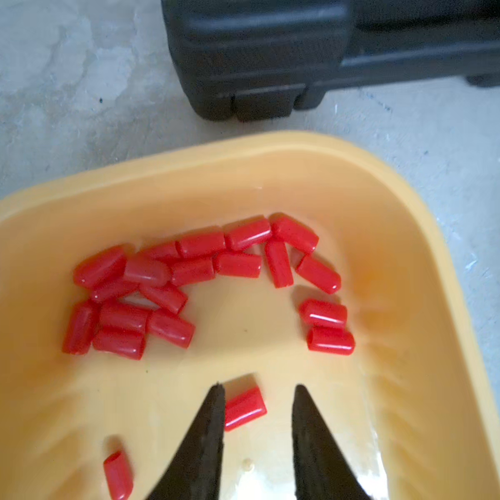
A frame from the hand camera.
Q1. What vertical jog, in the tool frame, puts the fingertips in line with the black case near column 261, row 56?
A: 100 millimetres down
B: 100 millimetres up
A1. B

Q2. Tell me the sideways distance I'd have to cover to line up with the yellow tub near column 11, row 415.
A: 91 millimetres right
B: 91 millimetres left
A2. B

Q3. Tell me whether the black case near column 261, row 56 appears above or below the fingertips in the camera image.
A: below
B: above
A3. B

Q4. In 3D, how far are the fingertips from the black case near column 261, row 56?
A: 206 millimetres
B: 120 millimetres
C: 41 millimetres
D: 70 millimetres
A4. B

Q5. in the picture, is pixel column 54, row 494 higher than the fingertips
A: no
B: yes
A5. A

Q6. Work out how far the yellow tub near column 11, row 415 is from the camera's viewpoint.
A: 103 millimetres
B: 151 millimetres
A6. A

